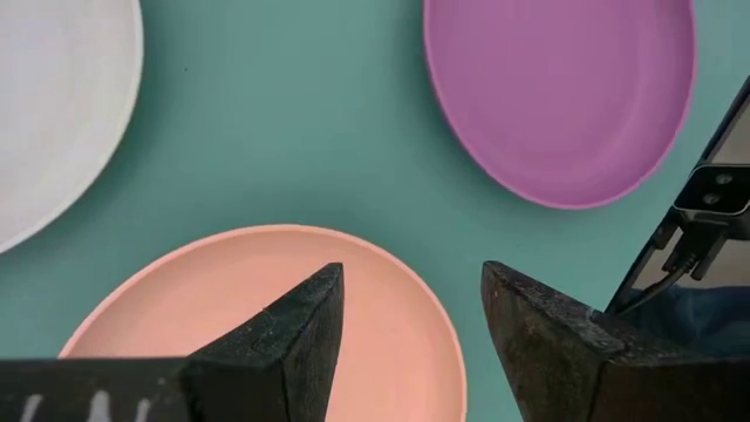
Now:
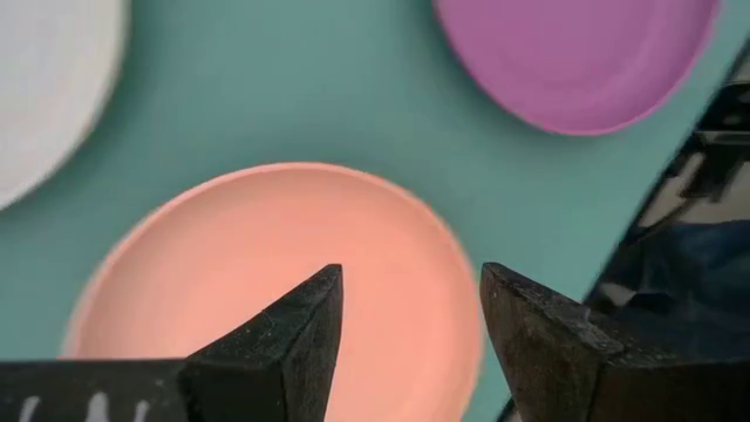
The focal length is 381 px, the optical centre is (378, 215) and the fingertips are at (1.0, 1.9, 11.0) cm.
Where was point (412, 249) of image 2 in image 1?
[399, 313]
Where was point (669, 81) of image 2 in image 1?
[653, 158]
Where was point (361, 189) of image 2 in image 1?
[353, 253]
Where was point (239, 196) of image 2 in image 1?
[231, 254]
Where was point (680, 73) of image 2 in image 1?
[662, 150]
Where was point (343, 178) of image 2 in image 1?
[336, 242]
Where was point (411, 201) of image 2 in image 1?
[401, 266]
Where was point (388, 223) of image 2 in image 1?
[377, 287]
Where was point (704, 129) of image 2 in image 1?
[683, 207]
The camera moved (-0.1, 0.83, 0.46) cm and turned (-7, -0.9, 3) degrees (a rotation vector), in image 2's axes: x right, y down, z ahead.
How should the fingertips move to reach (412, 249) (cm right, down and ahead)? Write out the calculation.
In image 1: (399, 313)
Lens distortion: small
Without the rotation = (399, 313) rotated by (7, 0.9, -3) degrees = (408, 263)
Parallax in y = 263 − 249 = 14 px
Pixels from centre = 263 − 215 = 48 px
Depth = (focal length × move down − pixels from centre × move ahead) / parallax = (381 × 0.83 − 48 × 0.46) / 14 = (316.23 − 22.08) / 14 = 294.15 / 14 = 21.0 cm
Right of the camera = (x − centre x) × depth / focal length = (412 − 378) × 21.0 / 381 = 1.9 cm
Down from the camera = (y − centre y) × depth / focal length = (249 − 215) × 21.0 / 381 = 1.9 cm
From the fingertips = (right, down, depth) − fingertips = (1.9, 1.9, 21.0) − (1.0, 1.9, 11.0) = (0.9, 0.0, 10.0) cm
Between the fingers? no
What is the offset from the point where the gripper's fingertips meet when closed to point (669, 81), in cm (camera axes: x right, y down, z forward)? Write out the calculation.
In image 1: (653, 158)
Lens distortion: small, but the point shifts too little to triangulate reliably
Depth by eye ≈ 22.8 cm
Right of the camera ≈ 17.7 cm
Down from the camera ≈ -8.1 cm
From the fingertips = (right, down, depth) − fingertips = (17.7, -8.1, 22.8) − (1.0, 1.9, 11.0) = (16.7, -10.0, 11.8) cm
Between the fingers? no
